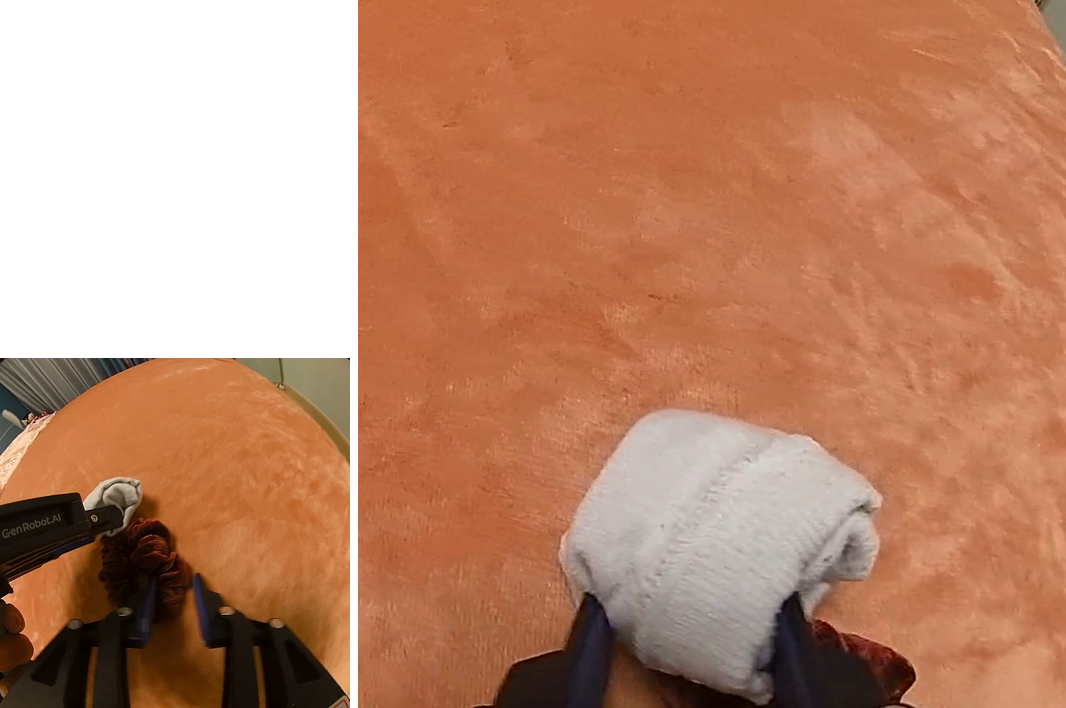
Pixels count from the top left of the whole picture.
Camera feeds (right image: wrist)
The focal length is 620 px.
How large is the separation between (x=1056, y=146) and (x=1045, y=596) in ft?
0.814

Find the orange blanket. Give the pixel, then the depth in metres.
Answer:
(585, 147), 0.183 metres

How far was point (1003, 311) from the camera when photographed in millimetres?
211

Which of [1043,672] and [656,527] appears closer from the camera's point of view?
[656,527]

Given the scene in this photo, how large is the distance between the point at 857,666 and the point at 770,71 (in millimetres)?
216

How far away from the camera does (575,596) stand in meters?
0.119

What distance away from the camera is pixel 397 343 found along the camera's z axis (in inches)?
5.46

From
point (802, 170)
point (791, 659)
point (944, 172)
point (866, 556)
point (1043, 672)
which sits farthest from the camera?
point (944, 172)

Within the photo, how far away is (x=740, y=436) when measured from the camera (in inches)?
4.73

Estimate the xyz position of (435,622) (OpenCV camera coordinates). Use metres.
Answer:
(-0.060, 0.056, 0.114)

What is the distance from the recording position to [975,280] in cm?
21.3

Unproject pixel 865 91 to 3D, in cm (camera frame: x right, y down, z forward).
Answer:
(6.6, -11.6, 24.5)

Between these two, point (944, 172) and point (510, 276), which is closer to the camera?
point (510, 276)

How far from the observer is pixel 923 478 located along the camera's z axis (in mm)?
169

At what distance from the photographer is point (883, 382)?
0.179 m

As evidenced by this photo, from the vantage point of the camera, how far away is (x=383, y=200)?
6.08 inches

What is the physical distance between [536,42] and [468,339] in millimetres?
125

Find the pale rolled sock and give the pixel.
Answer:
(713, 536)

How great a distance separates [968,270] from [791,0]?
0.159 meters
